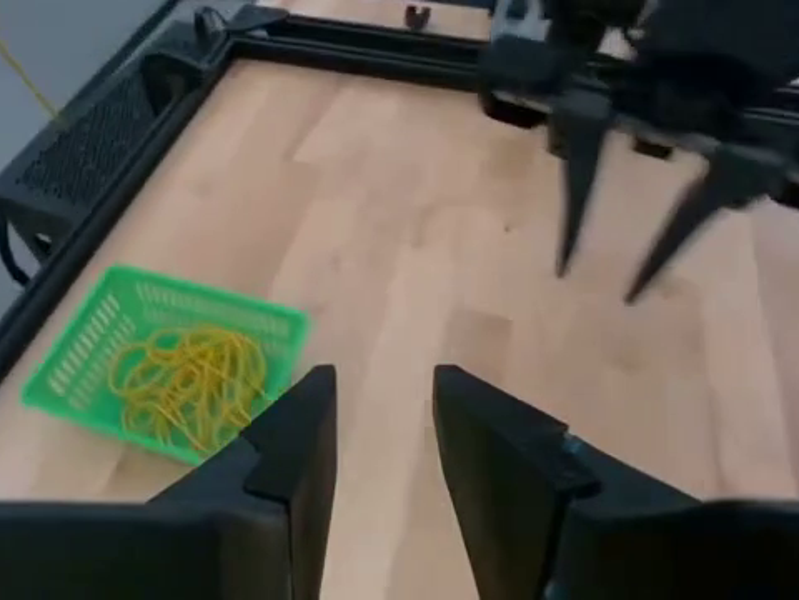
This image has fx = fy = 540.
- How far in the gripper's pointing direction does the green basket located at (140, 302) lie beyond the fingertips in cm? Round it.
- approximately 27 cm
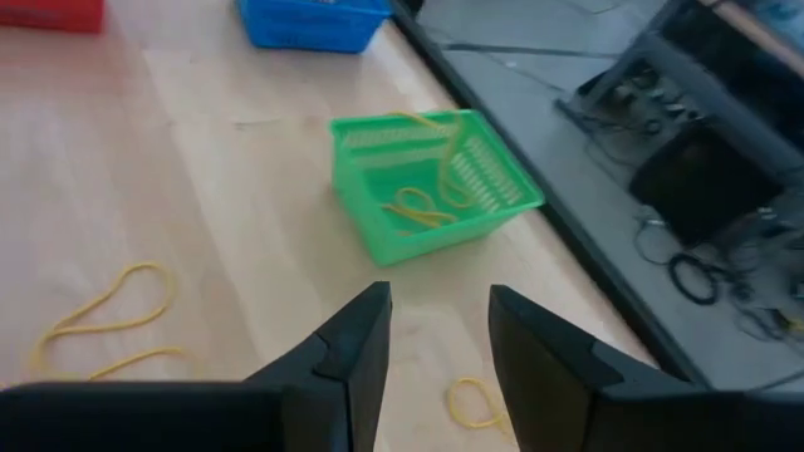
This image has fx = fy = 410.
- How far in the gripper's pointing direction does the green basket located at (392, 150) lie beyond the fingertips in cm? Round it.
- approximately 26 cm
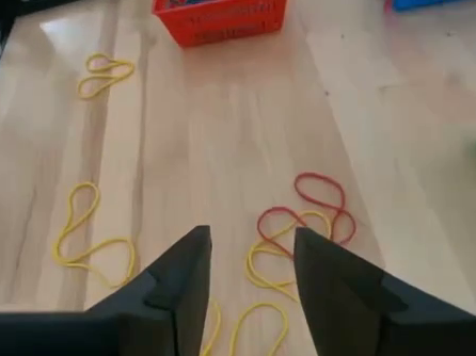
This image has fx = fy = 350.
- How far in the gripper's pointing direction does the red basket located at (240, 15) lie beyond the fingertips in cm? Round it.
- approximately 32 cm
